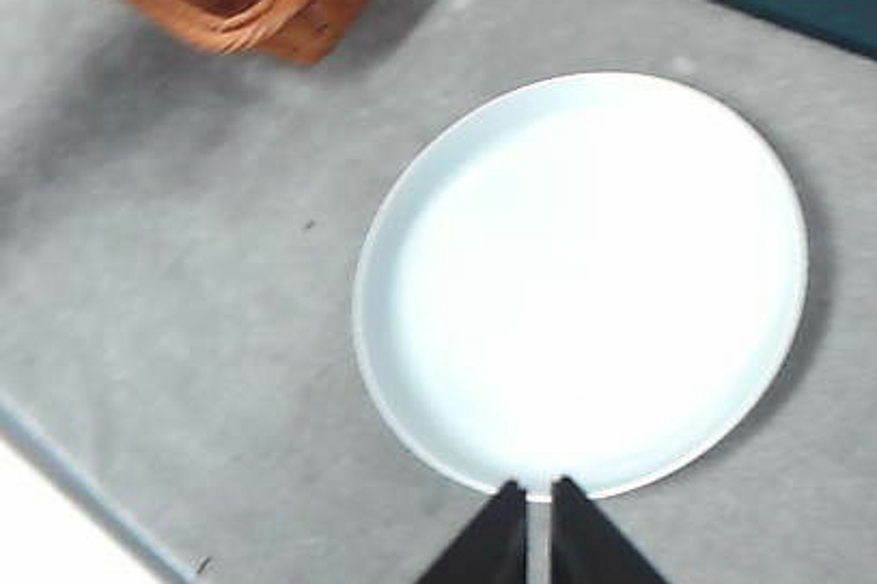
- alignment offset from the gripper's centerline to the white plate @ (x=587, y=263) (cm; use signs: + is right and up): 2.2, -6.8
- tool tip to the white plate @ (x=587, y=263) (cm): 28.2
